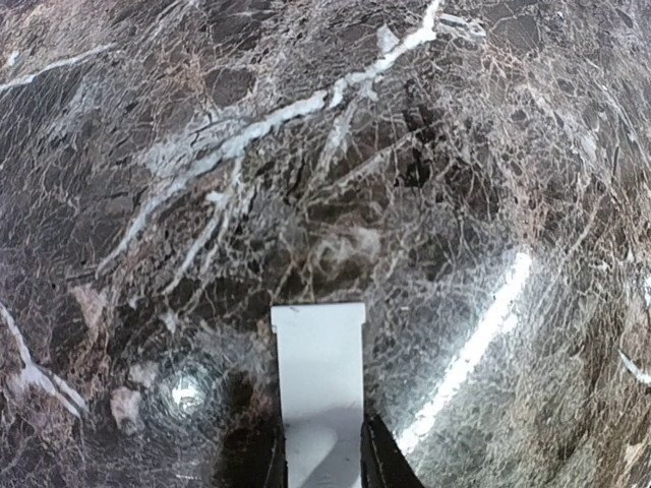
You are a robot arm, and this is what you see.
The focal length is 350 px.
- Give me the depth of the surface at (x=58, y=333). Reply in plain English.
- About 9.4 cm from the camera.
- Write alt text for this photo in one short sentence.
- A gripper's view of a shiny, veined, marble-like surface with bright light reflections.
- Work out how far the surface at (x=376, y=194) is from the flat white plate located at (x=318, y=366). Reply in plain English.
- About 5.4 cm apart.
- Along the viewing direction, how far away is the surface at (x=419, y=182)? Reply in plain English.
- I'd estimate 10.6 cm.
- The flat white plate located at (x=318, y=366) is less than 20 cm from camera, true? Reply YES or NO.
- YES
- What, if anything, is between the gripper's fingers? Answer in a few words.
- A flat white strip with a wider end
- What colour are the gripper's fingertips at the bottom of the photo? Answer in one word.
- Black
